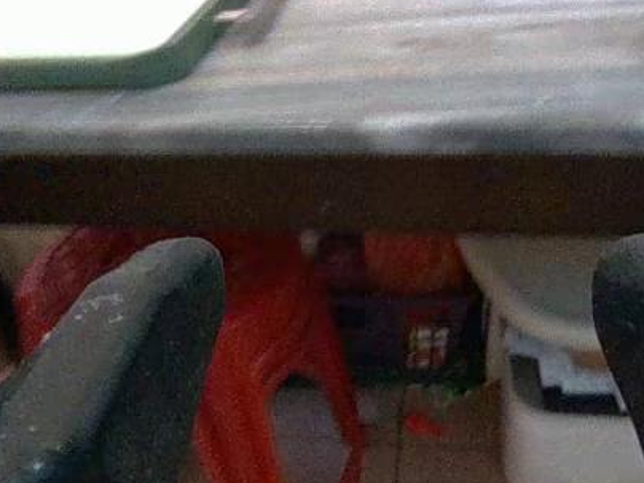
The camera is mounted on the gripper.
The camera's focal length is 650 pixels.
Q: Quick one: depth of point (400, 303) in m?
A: 0.958
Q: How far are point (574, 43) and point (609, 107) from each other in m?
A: 0.094
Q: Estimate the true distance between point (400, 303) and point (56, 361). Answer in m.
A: 0.906
